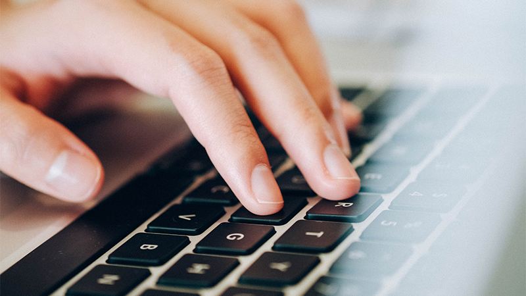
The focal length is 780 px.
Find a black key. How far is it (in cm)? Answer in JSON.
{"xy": [148, 249], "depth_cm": 15.0}
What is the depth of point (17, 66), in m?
0.21
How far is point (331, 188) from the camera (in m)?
0.16
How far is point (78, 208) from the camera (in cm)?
17.5
